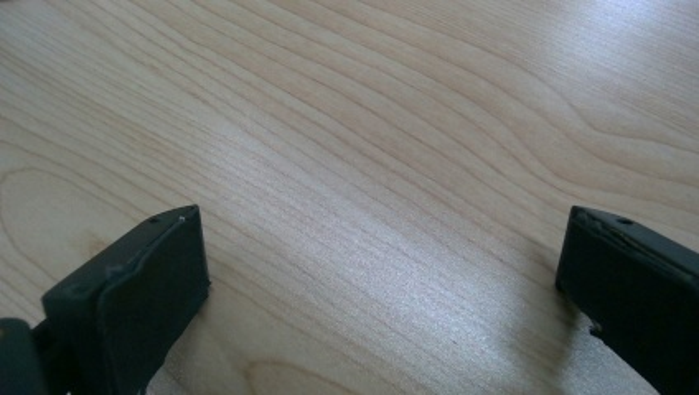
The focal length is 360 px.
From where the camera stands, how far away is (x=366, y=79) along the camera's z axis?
12.9 centimetres

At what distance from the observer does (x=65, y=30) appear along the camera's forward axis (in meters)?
0.142

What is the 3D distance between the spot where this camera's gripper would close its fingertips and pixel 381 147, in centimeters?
2.3

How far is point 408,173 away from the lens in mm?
112

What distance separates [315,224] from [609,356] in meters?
0.083

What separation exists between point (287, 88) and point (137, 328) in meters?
0.092

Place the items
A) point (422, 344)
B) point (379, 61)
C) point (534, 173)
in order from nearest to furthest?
1. point (422, 344)
2. point (534, 173)
3. point (379, 61)

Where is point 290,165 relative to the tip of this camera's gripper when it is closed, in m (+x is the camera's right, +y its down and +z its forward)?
(-0.027, -0.017, 0.001)

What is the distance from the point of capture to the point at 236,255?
10.0 cm

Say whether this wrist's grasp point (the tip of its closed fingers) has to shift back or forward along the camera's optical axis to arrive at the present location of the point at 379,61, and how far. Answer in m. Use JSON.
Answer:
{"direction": "forward", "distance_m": 0.021}

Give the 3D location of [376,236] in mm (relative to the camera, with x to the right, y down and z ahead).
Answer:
(8, 11, 103)

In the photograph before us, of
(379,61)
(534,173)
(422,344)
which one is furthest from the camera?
(379,61)

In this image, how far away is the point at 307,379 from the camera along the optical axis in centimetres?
8.7

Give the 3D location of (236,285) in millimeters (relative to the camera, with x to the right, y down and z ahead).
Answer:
(-30, 24, 97)

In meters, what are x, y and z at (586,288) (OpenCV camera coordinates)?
(0.051, 0.020, 0.076)

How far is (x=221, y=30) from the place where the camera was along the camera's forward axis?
0.141 m

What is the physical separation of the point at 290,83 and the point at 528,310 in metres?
0.104

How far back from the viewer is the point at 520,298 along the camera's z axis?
0.312 ft

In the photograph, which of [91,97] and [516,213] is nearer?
[516,213]

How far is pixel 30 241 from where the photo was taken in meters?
0.103

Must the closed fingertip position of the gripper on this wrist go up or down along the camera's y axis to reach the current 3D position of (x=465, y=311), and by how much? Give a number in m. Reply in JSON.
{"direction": "down", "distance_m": 0.024}

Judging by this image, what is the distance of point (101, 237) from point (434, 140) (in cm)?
10.5

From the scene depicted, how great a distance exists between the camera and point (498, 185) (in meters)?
0.110

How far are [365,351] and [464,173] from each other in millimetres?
60
